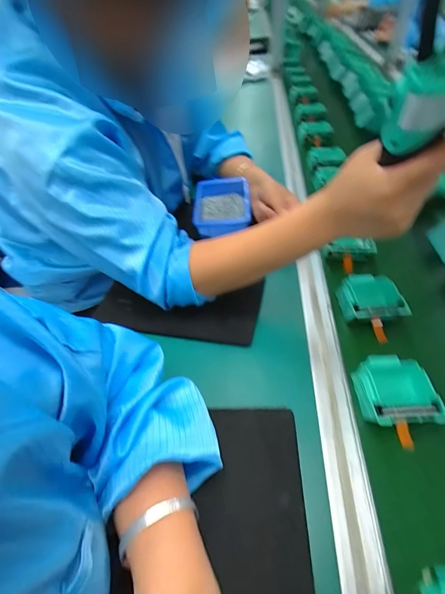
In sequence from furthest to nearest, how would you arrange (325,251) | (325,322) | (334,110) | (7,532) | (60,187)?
1. (334,110)
2. (325,251)
3. (325,322)
4. (60,187)
5. (7,532)

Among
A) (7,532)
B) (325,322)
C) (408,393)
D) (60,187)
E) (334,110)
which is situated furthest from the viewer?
(334,110)

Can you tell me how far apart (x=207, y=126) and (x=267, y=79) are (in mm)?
973

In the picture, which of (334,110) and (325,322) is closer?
(325,322)

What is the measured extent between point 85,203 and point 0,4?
28.0 centimetres

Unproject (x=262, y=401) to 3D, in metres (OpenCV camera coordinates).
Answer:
(0.050, 0.128, 0.388)

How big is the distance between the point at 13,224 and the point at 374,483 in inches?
27.19

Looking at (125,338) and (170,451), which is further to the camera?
(125,338)

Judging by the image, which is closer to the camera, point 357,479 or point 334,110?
point 357,479

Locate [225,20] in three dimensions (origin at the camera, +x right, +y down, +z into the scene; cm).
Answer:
(0.3, -28.8, 32.8)

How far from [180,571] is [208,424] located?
0.365 feet

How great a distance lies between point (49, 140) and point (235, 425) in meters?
0.418

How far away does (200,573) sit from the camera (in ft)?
0.701

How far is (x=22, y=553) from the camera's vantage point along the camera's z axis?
0.162m

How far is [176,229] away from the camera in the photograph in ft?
1.480

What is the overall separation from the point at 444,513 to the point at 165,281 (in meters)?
0.392

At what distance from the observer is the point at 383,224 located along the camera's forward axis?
1.021ft

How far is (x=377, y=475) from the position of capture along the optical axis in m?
0.340

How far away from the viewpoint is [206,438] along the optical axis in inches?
11.39

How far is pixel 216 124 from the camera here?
63.4 cm

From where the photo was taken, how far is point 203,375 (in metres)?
0.424

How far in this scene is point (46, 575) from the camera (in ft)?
0.560

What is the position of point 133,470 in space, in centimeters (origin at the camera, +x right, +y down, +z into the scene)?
(-6.8, 13.3, 24.2)
